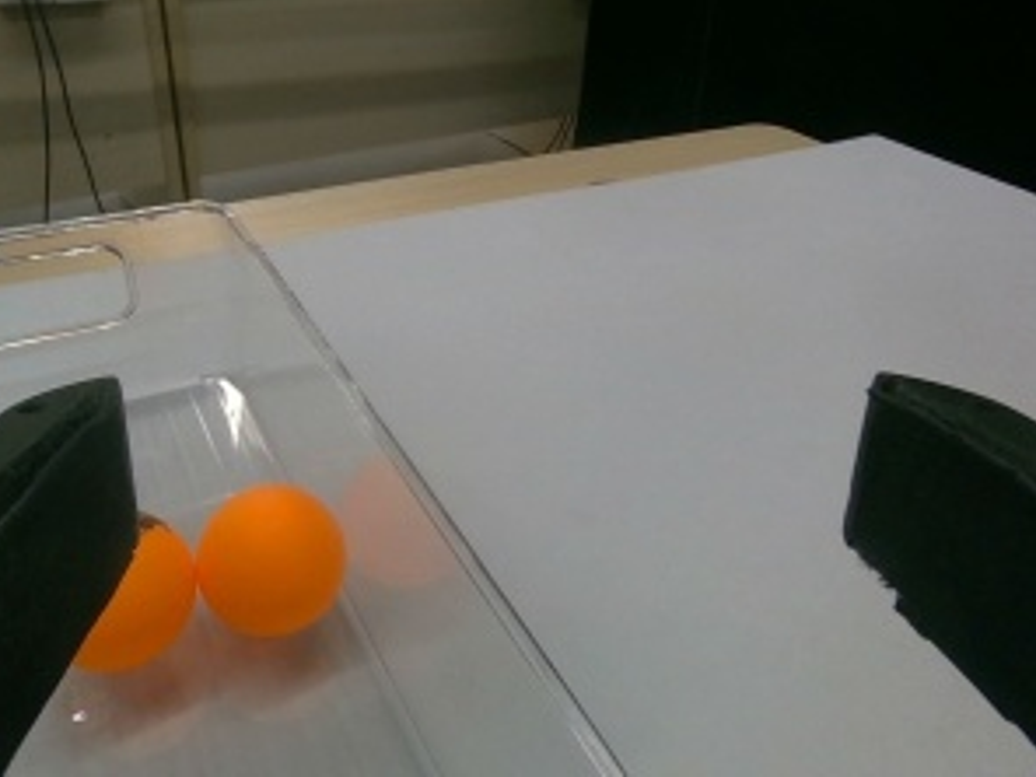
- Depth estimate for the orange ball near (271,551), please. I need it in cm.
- About 19.4 cm.
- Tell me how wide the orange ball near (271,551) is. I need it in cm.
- About 3.8 cm.
